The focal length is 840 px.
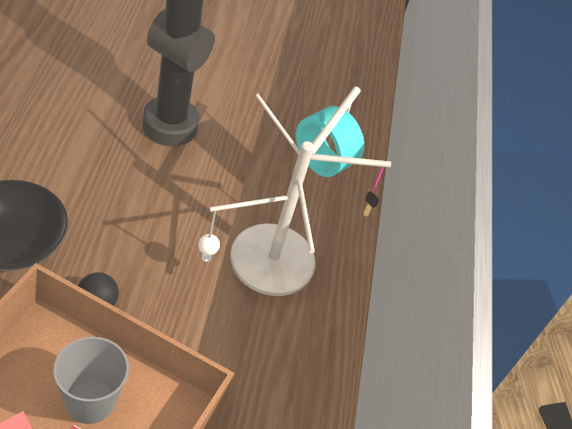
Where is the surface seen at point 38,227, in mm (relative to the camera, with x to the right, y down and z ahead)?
(-359, 19, 1226)

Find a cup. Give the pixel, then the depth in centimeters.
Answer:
(90, 377), 108.3 centimeters

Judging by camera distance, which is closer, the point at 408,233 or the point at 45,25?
the point at 408,233

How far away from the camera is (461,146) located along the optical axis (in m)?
1.099

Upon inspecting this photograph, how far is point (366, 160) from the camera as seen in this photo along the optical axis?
1.081 meters

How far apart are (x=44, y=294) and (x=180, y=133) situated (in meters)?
0.366

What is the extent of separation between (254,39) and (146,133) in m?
0.345

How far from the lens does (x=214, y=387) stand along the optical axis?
1.091m

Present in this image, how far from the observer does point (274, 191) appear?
136.9 cm

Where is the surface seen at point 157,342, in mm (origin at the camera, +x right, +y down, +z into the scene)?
(-165, 165, 1083)

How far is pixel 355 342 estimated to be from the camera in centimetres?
121.2

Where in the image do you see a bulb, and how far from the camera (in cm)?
(208, 247), 115.4 cm

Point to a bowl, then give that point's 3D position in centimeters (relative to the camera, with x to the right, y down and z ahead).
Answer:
[9, 224], at (-40.0, 1.5, 122.1)

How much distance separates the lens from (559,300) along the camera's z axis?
91.97 inches

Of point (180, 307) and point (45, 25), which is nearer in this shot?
point (180, 307)

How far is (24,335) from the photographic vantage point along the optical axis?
1.115 m

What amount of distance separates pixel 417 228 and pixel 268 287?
0.240 metres

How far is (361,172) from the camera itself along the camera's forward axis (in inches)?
56.55

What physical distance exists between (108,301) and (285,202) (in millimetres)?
275

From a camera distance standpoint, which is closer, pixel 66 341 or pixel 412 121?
pixel 66 341
